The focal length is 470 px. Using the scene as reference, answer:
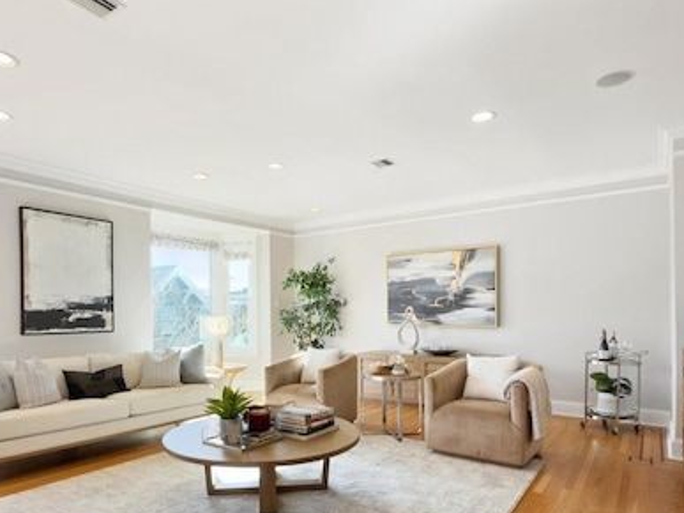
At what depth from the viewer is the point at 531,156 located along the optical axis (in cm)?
465

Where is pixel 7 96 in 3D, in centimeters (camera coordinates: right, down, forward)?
(-220, -103, 310)

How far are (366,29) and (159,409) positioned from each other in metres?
3.65

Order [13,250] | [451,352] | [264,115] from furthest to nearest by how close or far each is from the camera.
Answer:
[451,352]
[13,250]
[264,115]

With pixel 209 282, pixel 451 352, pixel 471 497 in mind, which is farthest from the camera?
pixel 209 282

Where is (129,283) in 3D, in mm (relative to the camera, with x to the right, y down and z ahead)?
(-2413, 328, 5206)

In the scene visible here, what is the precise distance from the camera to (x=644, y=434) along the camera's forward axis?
4488mm

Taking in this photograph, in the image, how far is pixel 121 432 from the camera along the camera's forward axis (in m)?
3.89

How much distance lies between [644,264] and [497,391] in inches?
91.4

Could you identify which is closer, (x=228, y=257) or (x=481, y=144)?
(x=481, y=144)

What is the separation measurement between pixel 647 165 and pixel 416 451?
11.8 feet

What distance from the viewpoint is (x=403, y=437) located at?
171 inches

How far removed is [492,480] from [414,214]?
3839 millimetres

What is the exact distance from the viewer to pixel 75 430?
361 cm

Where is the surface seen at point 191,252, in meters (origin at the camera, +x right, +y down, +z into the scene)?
(-2.34, -0.04, 7.21)

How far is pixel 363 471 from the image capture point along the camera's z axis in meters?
3.43

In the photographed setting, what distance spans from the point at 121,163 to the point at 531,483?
4.38m

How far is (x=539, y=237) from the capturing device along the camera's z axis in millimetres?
5640

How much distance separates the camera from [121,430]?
12.8 ft

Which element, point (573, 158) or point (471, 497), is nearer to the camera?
point (471, 497)

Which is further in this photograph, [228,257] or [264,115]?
[228,257]

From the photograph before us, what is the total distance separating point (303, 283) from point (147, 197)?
97.0 inches

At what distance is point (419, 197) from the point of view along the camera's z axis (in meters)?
6.13
